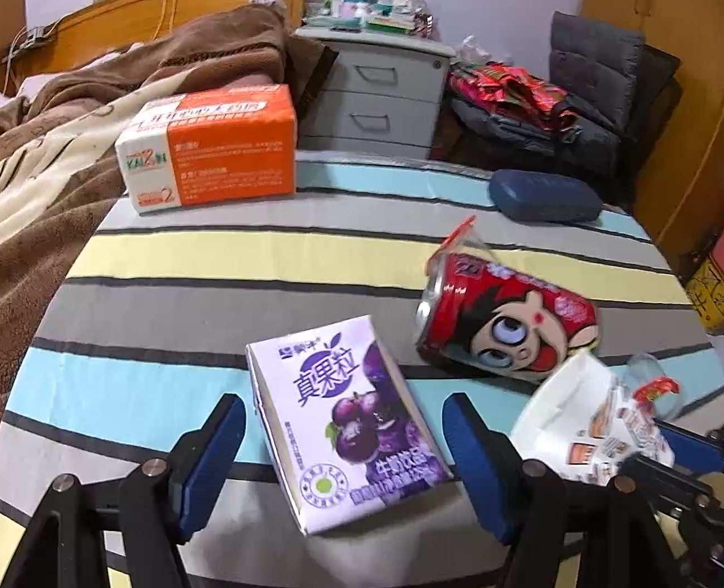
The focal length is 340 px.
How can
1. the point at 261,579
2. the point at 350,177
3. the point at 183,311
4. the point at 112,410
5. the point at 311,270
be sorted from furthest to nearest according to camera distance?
the point at 350,177
the point at 311,270
the point at 183,311
the point at 112,410
the point at 261,579

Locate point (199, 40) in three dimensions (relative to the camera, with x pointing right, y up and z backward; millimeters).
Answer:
(-367, 604, -568)

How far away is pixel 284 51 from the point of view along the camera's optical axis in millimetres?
615

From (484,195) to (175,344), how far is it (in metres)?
0.27

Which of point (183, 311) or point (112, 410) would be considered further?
point (183, 311)

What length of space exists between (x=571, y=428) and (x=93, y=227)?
1.237 feet

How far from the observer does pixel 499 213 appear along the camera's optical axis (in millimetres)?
272

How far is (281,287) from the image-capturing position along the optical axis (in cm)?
18.4

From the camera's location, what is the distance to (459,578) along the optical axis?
3.77 inches

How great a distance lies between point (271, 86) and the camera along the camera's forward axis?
0.760 feet

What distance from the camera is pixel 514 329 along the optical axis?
13.4 cm

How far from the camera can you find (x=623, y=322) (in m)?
0.21

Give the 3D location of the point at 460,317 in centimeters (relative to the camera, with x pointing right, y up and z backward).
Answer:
(4.1, -1.0, -13.7)

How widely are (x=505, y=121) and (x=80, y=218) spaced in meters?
0.76

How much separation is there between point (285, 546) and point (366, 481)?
0.05 m

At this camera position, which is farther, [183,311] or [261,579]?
[183,311]

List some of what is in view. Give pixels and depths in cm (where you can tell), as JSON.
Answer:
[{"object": "purple milk-drink carton", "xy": [347, 421], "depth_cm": 10.3}, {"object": "grey nightstand", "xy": [381, 89], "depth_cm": 75.1}, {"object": "red cartoon can", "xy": [508, 327], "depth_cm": 13.5}, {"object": "striped bed sheet", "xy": [181, 304], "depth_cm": 16.7}, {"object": "orange-and-white box", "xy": [215, 149], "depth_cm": 19.6}, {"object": "blue glasses case", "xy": [544, 197]}]

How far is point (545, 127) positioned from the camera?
61.1 cm
